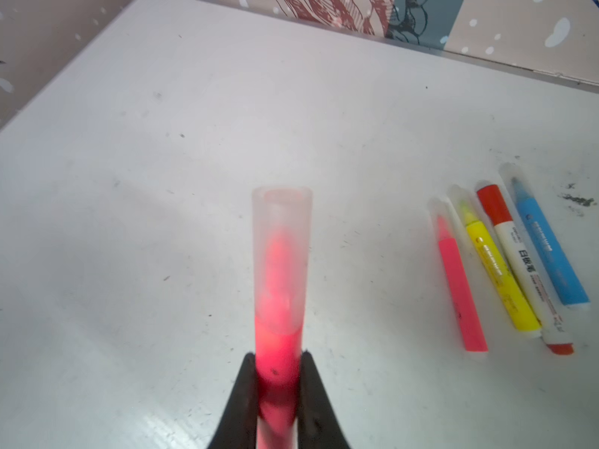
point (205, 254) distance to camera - 28.2 cm
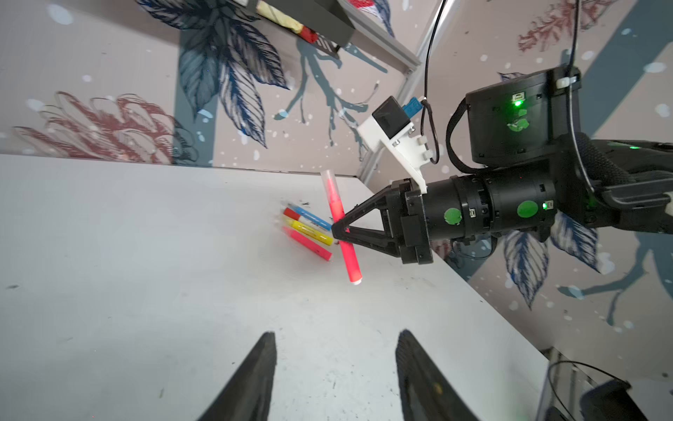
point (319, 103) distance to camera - 70.1 cm
